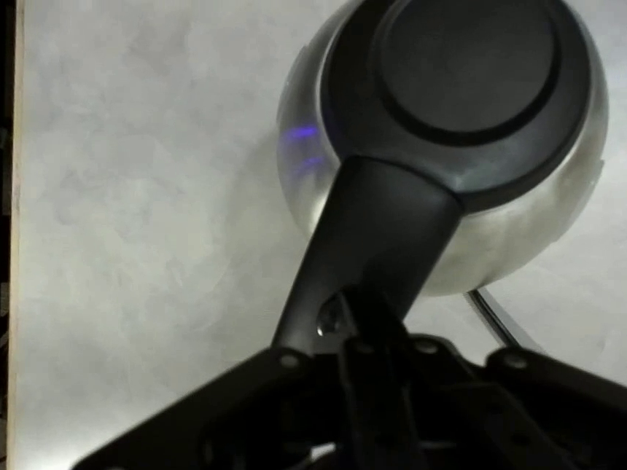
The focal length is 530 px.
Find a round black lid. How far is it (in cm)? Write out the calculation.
Position in the image: (456, 79)
Opposite edges: (323, 105), (586, 105)
Span in the image = 586 - 323 = 263 px
Real span: about 8.1 cm
Depth = focal length * real span / span in the image = 530 * 8.1 / 263 = 16.3 cm
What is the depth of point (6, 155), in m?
0.488
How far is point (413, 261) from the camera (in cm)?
16.9
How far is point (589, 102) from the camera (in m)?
0.166
